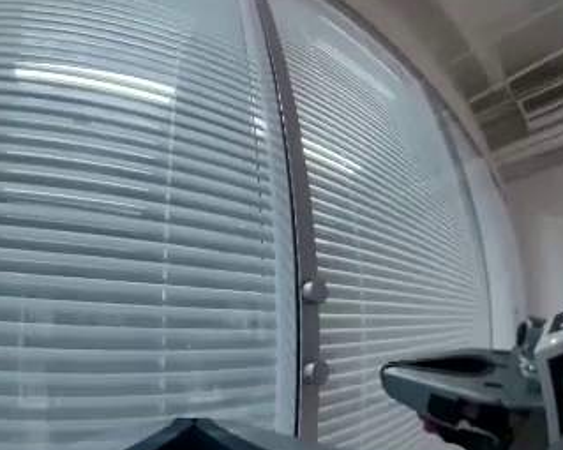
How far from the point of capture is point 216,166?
31.9cm

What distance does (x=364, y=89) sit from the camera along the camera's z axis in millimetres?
674

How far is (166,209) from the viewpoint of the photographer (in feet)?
0.860

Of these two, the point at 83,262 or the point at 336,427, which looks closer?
the point at 83,262

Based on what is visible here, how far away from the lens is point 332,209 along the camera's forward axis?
0.407 metres

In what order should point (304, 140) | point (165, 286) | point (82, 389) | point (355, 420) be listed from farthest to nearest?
point (304, 140) → point (355, 420) → point (165, 286) → point (82, 389)

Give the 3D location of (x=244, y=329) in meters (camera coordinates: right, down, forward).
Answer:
(-0.036, 0.111, 0.270)

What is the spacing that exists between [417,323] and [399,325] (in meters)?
0.070

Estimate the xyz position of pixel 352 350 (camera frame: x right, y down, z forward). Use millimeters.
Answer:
(103, 163, 346)

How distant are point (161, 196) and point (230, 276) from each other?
0.113 meters

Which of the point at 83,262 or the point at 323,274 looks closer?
the point at 83,262

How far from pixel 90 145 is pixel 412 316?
552 mm

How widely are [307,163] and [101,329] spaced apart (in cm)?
34.5

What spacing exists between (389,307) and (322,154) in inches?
10.30

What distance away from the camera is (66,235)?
18.9 cm

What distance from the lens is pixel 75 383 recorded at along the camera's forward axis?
0.488 ft

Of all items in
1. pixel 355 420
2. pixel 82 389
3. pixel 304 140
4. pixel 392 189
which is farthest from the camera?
pixel 392 189

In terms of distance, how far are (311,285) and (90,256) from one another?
0.246 m

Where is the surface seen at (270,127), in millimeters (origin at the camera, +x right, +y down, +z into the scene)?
(-11, -140, 398)

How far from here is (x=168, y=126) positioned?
0.977ft

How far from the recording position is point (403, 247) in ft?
1.692

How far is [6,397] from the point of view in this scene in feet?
0.346

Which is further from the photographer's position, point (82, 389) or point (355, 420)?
point (355, 420)
